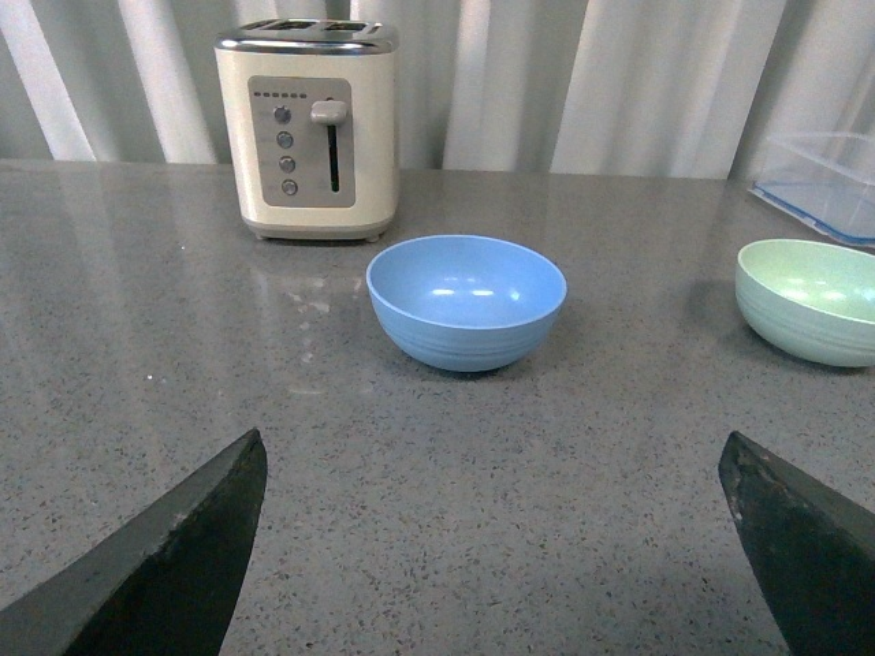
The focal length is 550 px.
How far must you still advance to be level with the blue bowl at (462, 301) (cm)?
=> Approximately 31.5 cm.
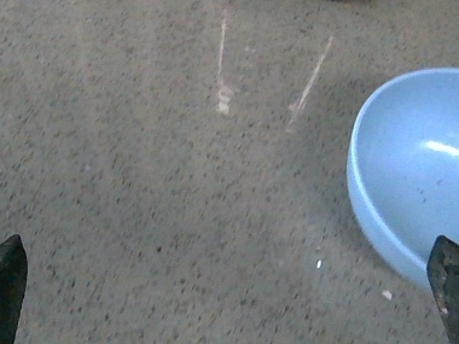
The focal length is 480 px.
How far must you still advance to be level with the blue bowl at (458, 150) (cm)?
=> Approximately 18.5 cm.
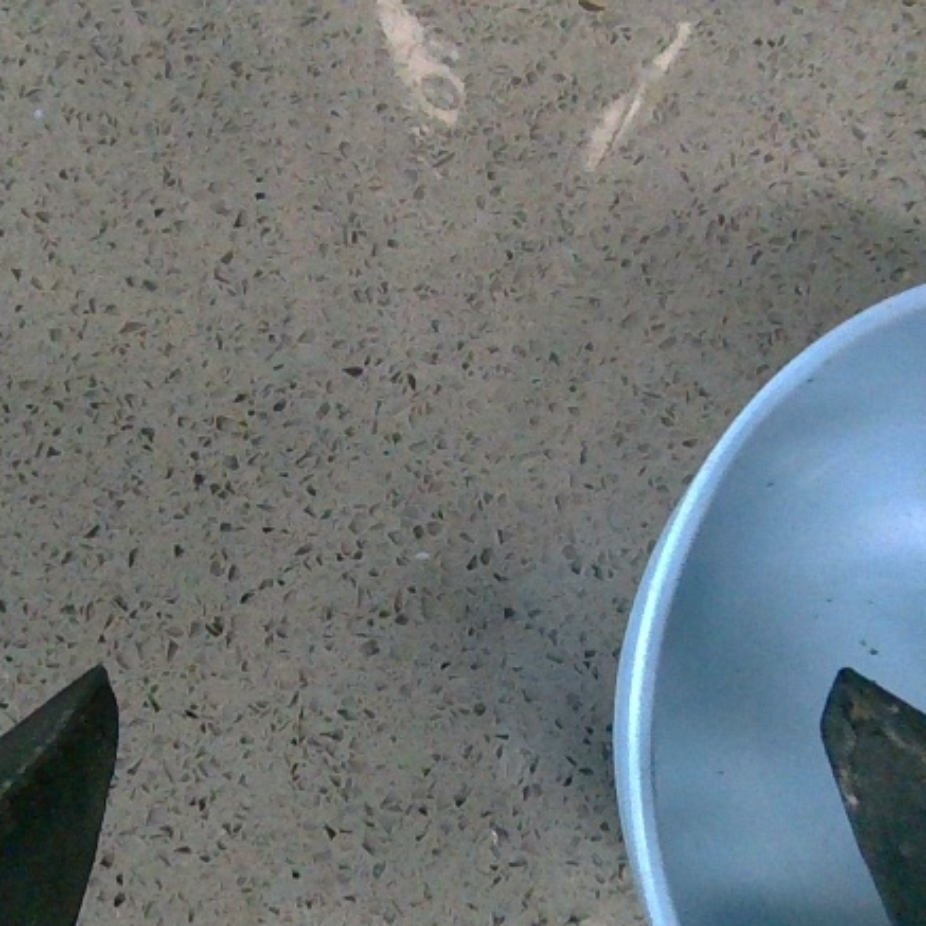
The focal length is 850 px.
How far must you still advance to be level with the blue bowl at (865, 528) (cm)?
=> Approximately 6.3 cm.
